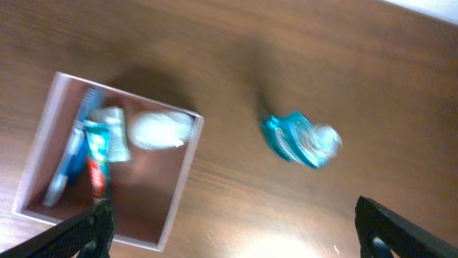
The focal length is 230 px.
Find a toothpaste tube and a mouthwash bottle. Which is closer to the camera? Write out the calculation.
Toothpaste tube: pixel (97, 130), depth: about 33.7 cm
Mouthwash bottle: pixel (305, 142), depth: about 25.9 cm
Depths: 25.9 < 33.7
Closer to the camera: mouthwash bottle
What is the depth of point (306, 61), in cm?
42.9
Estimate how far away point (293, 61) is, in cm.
42.7
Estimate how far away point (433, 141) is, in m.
0.445
